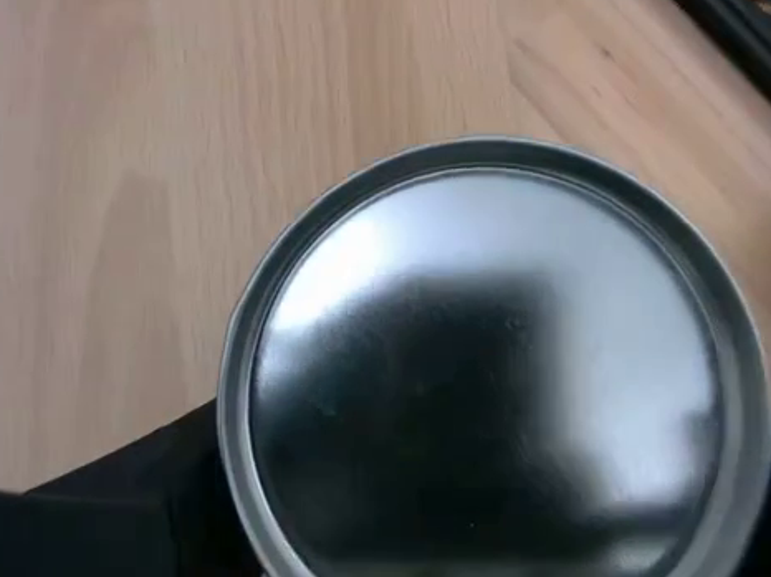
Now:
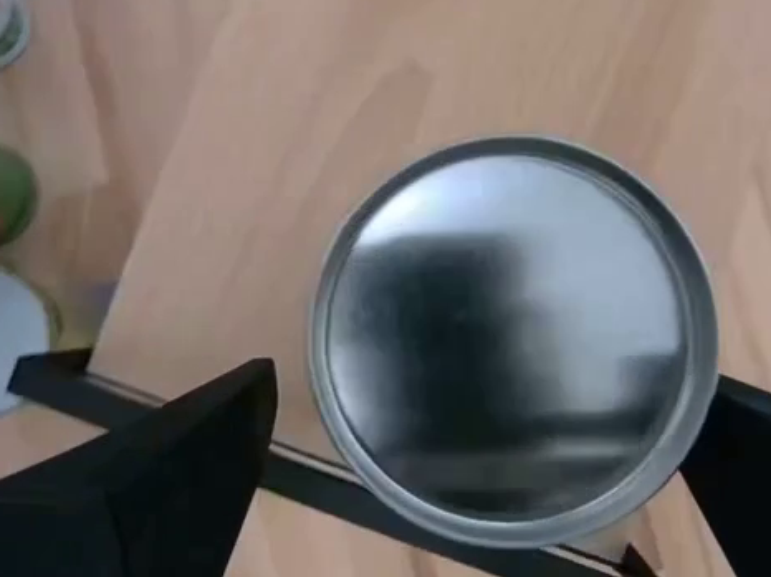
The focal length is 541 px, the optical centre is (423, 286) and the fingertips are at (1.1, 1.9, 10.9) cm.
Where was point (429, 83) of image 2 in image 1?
[163, 192]
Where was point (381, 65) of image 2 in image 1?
[101, 191]
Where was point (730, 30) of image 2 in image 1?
[436, 4]
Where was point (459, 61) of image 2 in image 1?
[183, 150]
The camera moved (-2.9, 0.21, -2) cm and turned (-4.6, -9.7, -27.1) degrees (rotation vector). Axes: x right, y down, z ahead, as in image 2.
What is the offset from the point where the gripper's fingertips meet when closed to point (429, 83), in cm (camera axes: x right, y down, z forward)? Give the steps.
In image 1: (163, 192)
Lens distortion: small
Without the rotation = (163, 192) rotated by (4.6, 9.7, 27.1) degrees = (337, 70)
Parallax in x = 337 - 429 = -92 px
Pixels from centre = 337 - 423 = -86 px
Depth = (focal length · move right - pixels from centre · move ahead) / parallax = (541 · (-2.9) - (-86) · (-2)) / (-92) = (-1568.9 - 172) / (-92) = -1740.9 / (-92) = 18.9 cm
Right of the camera = (x - centre x) · depth / focal length = (429 - 423) · 18.9 / 541 = 0.2 cm
Down from the camera = (y - centre y) · depth / focal length = (83 - 286) · 18.9 / 541 = -7.1 cm
From the fingertips = (right, down, depth) - fingertips = (0.2, -7.1, 18.9) - (1.1, 1.9, 10.9) = (-0.9, -9.0, 8.0) cm
Would closing now pinch that exact spot? no
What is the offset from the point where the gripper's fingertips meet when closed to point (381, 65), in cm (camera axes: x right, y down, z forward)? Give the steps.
In image 1: (101, 191)
Lens distortion: small
Without the rotation = (101, 191) rotated by (4.6, 9.7, 27.1) degrees = (287, 45)
Parallax in x = 287 - 381 = -94 px
Pixels from centre = 287 - 423 = -136 px
Depth = (focal length · move right - pixels from centre · move ahead) / parallax = (541 · (-2.9) - (-136) · (-2)) / (-94) = (-1568.9 - 272) / (-94) = -1840.9 / (-94) = 19.6 cm
Right of the camera = (x - centre x) · depth / focal length = (381 - 423) · 19.6 / 541 = -1.5 cm
Down from the camera = (y - centre y) · depth / focal length = (65 - 286) · 19.6 / 541 = -8.0 cm
From the fingertips = (right, down, depth) - fingertips = (-1.5, -8.0, 19.6) - (1.1, 1.9, 10.9) = (-2.6, -9.9, 8.7) cm
Would closing now pinch that exact spot? no
